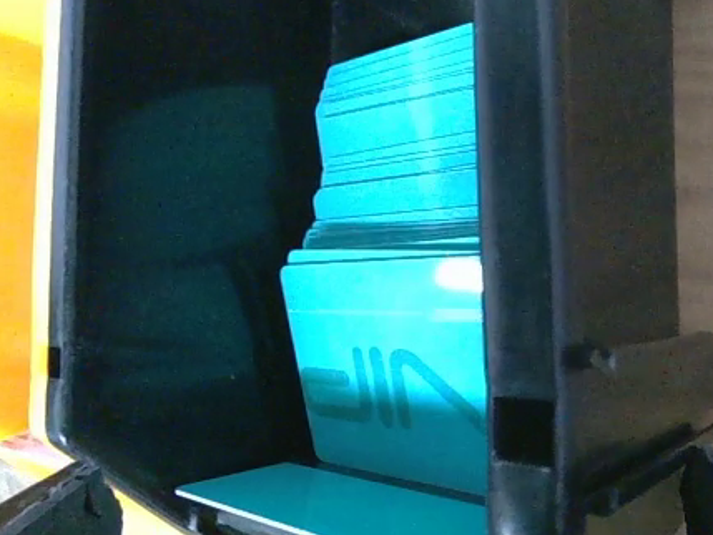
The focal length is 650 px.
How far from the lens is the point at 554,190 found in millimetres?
72

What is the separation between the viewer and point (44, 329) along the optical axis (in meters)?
0.139

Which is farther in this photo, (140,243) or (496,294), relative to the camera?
(140,243)

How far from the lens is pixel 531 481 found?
0.071 meters

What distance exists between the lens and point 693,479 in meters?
0.087

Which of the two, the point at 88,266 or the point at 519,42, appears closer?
the point at 519,42

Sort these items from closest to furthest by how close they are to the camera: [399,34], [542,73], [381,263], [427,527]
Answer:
1. [542,73]
2. [427,527]
3. [381,263]
4. [399,34]

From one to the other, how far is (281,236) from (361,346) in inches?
1.59

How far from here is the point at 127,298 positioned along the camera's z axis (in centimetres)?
14.4

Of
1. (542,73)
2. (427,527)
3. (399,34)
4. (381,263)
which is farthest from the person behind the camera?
(399,34)

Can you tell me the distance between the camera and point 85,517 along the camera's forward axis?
0.283 feet

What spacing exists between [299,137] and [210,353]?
2.44 inches

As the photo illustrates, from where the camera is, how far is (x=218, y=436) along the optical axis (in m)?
0.157

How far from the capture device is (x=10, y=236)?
243mm

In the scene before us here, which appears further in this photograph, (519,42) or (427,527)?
(427,527)

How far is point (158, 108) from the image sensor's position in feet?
0.498

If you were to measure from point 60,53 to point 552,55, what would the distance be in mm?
116

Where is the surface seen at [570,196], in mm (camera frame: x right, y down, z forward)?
(24, -8, 72)

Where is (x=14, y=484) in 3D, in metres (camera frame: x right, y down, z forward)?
(-0.183, 0.116, 0.357)

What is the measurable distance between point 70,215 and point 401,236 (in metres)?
0.070

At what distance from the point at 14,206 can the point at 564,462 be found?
23.2 centimetres

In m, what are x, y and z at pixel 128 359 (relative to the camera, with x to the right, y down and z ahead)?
(-0.049, 0.020, 0.144)

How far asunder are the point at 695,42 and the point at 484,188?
8.3 cm
